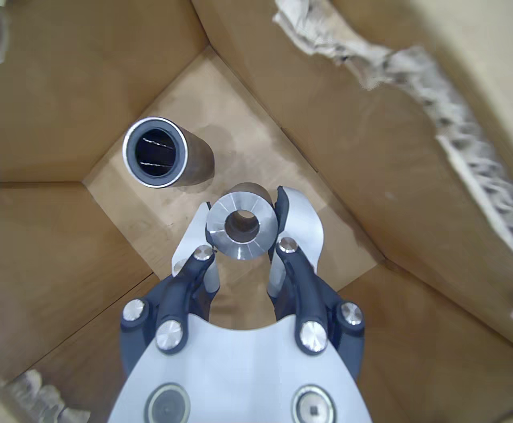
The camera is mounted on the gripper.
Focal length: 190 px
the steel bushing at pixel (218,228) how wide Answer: Something like 3.6 cm.
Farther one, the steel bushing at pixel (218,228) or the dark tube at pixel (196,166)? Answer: The dark tube is further.
